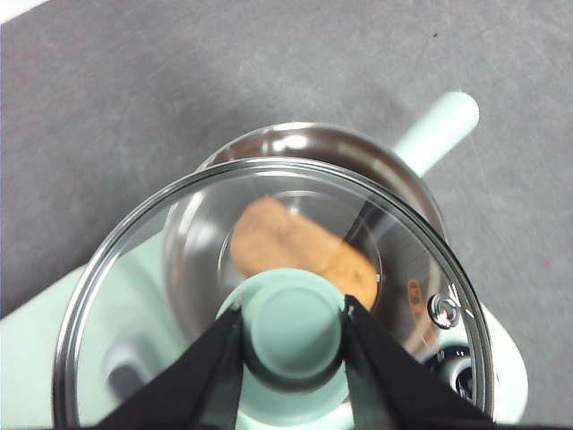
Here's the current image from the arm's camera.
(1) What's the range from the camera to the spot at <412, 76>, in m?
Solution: 0.43 m.
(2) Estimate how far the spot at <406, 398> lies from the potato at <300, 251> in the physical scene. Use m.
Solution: 0.12 m.
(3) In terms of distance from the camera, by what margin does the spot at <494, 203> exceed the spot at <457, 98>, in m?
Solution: 0.10 m.
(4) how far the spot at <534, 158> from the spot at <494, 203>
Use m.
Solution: 0.07 m.
